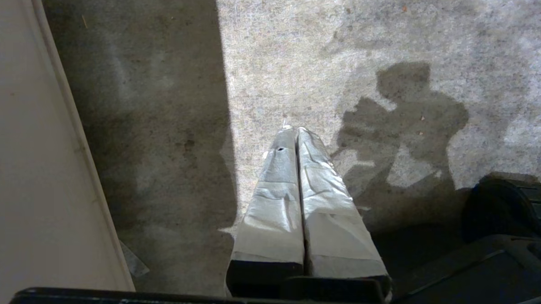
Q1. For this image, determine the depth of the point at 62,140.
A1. 27.3 cm

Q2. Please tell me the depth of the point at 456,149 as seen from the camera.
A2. 44.2 cm

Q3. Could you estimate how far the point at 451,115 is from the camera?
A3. 42.3 cm

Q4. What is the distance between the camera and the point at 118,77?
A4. 42.4 cm

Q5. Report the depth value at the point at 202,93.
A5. 42.9 cm

